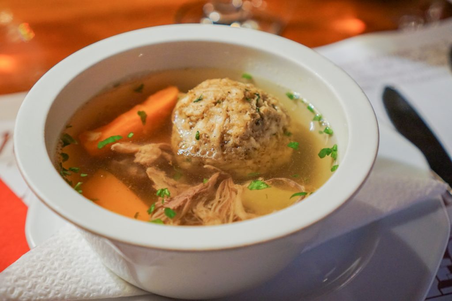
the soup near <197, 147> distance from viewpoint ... 28 cm.
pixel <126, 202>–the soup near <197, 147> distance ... 4 cm.
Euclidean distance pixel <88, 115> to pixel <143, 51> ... 4 cm.
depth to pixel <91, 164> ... 29 cm.
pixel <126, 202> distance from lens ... 26 cm.
